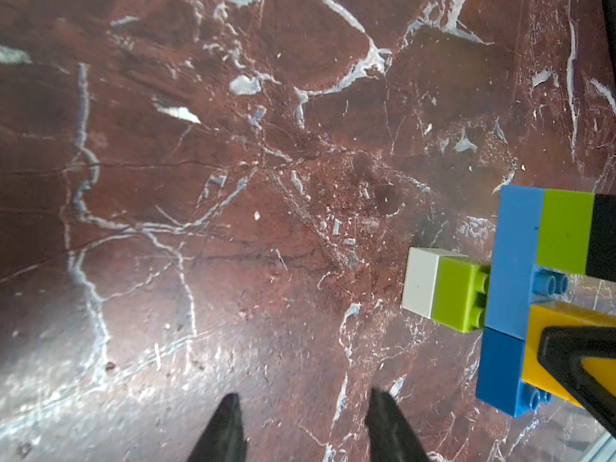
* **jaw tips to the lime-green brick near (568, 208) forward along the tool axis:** 87mm
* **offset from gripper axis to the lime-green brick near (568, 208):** 114mm right and 0mm up
